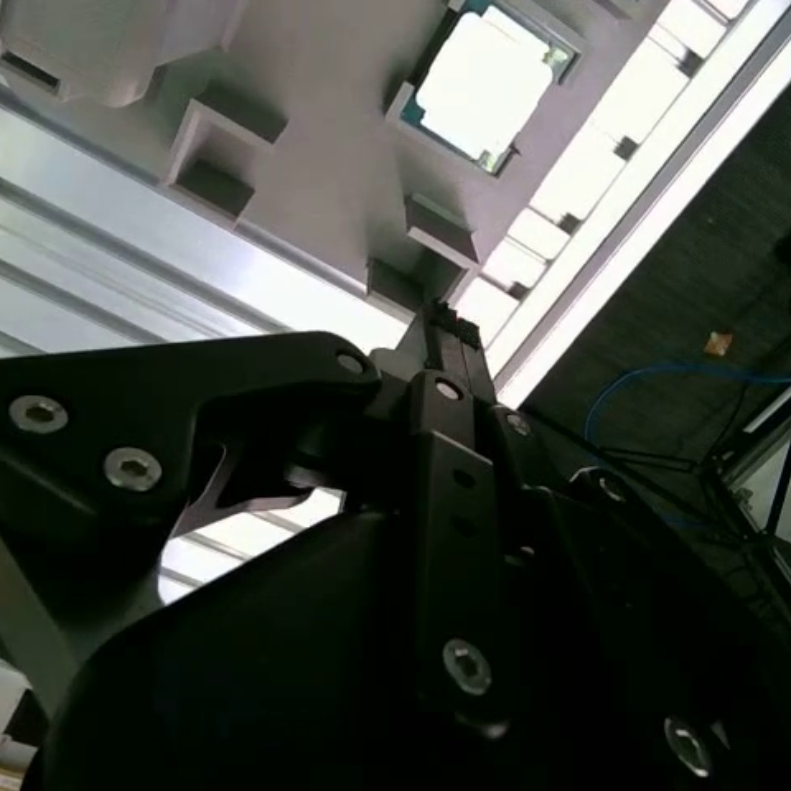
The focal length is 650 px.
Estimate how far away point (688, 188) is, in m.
0.294
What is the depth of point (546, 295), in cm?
32.2
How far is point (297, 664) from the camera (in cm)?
6.5
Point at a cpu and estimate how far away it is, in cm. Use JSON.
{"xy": [498, 81], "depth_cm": 25.2}
